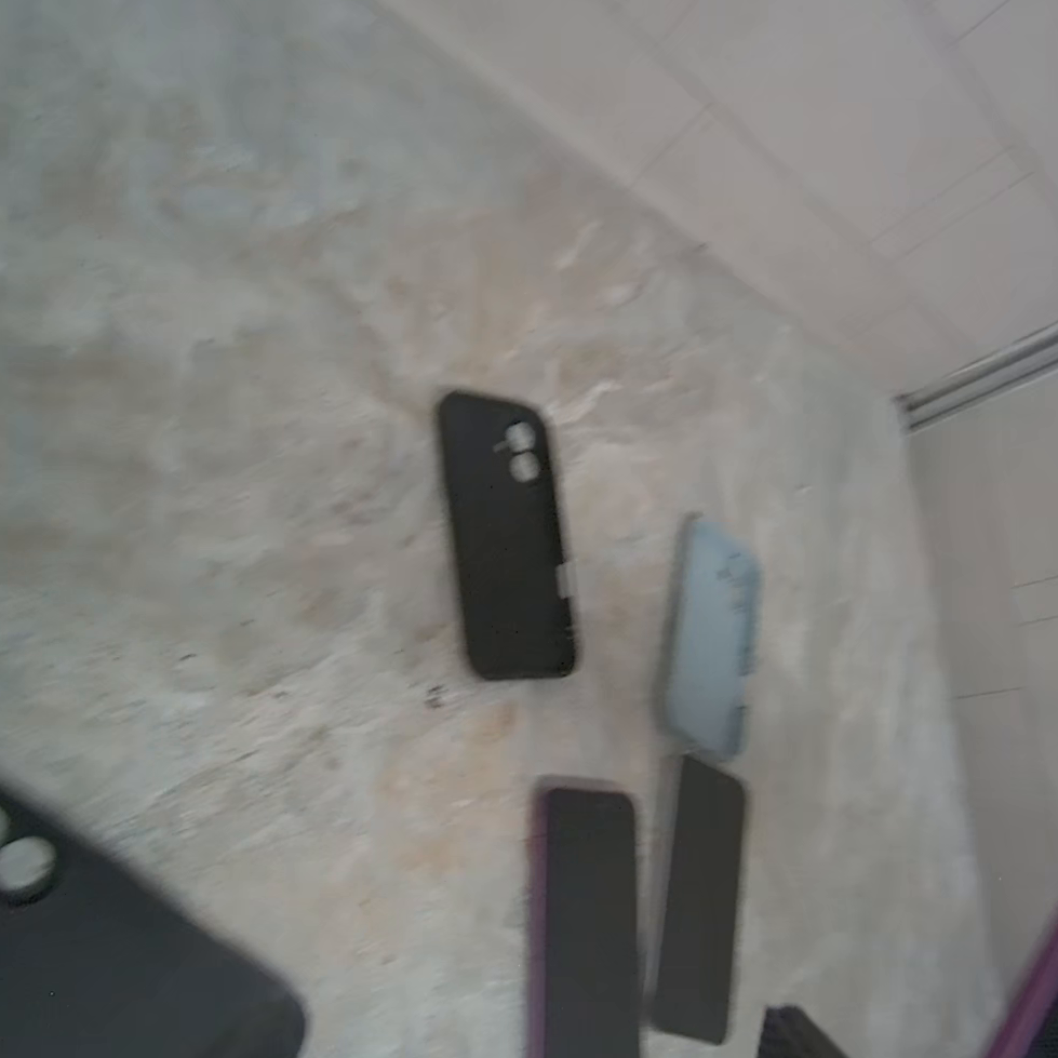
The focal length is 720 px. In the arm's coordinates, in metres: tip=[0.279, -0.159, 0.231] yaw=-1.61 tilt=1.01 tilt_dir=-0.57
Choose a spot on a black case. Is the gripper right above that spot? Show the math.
Black case: at (38, 1013)
Where the gripper would land: (123, 964)
Error right in the image ≈ -0.024 m
Error up in the image ≈ -0.013 m
Image right, in the arm's axes = (cos(yaw), sin(yaw)) = (cos(-1.61), sin(-1.61)) = (-0.039, -0.999)
Image up, in the arm's axes = (-sin(yaw), cos(yaw)) = (0.999, -0.039)
Move = error right × image right + error up × image up = -0.024 × (-0.039, -0.999) + (-0.013) × (0.999, -0.039) = (-0.012, 0.024) m
Target = tip + move = (0.279, -0.159) + (-0.012, 0.024) = (0.267, -0.135) m
Length of the move = √((-0.012)² + 0.024²) = 0.027 m
Lined up (within 0.02 m)? 0.027 ≥ 0.02, so no
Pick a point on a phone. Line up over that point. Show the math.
Phone: at (499, 463)
Where the gripper would land: (123, 964)
Error right in the image ≈ 0.149 m
Error up in the image ≈ 0.237 m
Image right, in the arm's axes = (cos(yaw), sin(yaw)) = (cos(-1.61), sin(-1.61)) = (-0.039, -0.999)
Image up, in the arm's axes = (-sin(yaw), cos(yaw)) = (0.999, -0.039)
Move = error right × image right + error up × image up = 0.149 × (-0.039, -0.999) + 0.237 × (0.999, -0.039) = (0.231, -0.158) m
Target = tip + move = (0.279, -0.159) + (0.231, -0.158) = (0.510, -0.317) m
Length of the move = √(0.231² + (-0.158)²) = 0.280 m
Lined up already (within 0.02 m)? 0.280 ≥ 0.02, so no
